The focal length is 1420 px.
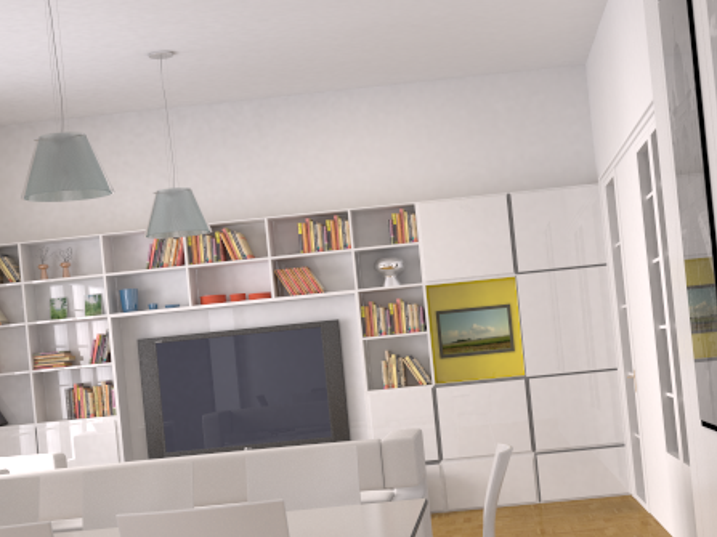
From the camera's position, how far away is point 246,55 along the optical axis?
1020cm

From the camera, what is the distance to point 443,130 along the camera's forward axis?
11.7m

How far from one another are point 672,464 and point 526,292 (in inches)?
123

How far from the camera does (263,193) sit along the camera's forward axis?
11849 millimetres

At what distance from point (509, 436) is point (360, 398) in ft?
4.21

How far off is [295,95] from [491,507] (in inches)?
297

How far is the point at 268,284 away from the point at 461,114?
2.11m

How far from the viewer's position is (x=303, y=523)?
5.10m

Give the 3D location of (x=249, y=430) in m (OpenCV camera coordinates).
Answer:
(-0.88, 1.32, 11.59)

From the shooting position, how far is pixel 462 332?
11543mm

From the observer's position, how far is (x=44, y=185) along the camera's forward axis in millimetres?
7109

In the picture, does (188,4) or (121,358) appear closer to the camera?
(188,4)

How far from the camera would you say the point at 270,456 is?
6034mm

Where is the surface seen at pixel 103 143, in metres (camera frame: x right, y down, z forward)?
(-2.11, -1.03, 11.99)

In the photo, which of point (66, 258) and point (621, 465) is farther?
point (66, 258)

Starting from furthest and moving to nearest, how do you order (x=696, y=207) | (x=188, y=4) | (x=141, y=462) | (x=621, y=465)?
(x=621, y=465)
(x=188, y=4)
(x=141, y=462)
(x=696, y=207)

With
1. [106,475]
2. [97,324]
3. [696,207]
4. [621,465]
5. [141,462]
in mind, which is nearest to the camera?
[696,207]

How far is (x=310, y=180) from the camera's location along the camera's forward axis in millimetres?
11823

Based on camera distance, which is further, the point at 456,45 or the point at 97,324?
the point at 97,324

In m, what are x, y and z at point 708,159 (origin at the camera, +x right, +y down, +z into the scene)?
(1.25, -0.39, 5.06)

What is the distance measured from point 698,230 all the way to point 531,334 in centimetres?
592

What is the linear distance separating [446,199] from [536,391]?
1.69 m

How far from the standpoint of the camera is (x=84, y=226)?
1197 cm
